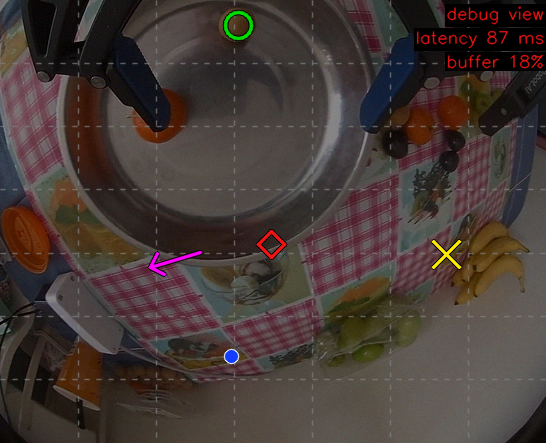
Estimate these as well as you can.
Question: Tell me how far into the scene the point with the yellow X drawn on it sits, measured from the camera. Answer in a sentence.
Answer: From the lens, the point with the yellow X drawn on it is about 33 cm away.

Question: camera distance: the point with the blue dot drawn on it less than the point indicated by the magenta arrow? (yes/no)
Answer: No.

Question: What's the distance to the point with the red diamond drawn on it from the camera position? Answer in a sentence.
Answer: The camera is separated from the point with the red diamond drawn on it by 18 cm.

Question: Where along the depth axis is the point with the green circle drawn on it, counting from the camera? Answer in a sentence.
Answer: Looking through the camera, the point with the green circle drawn on it is about 11 cm away.

